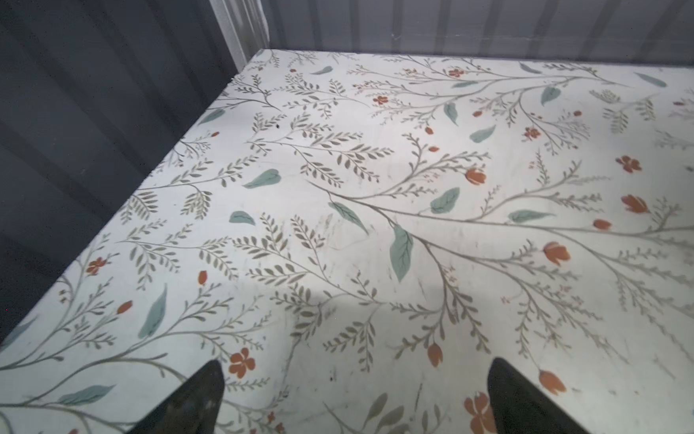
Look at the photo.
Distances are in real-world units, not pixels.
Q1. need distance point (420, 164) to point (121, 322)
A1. 235 mm.

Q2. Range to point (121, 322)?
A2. 172 mm.

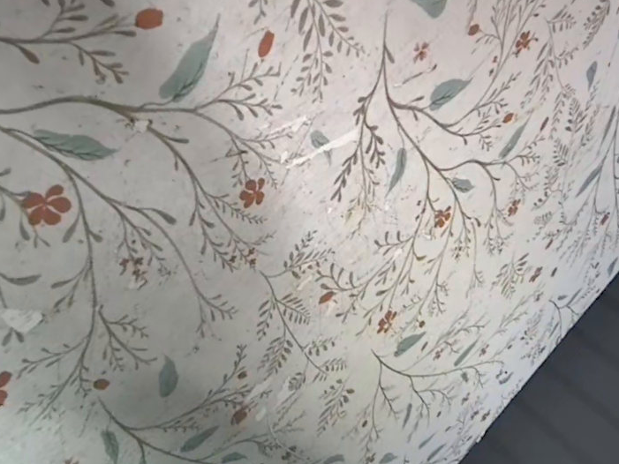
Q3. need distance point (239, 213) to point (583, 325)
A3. 672 mm.

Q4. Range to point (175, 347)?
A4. 273 mm.

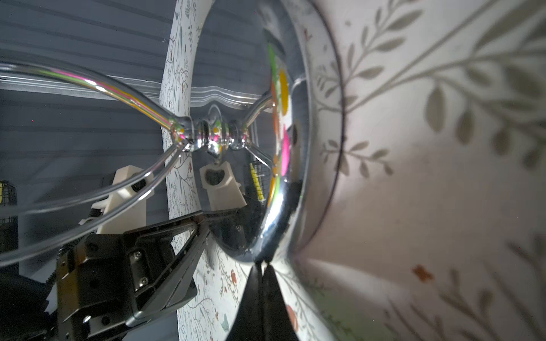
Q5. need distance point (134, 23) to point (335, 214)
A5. 493 mm.

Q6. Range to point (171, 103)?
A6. 380 mm.

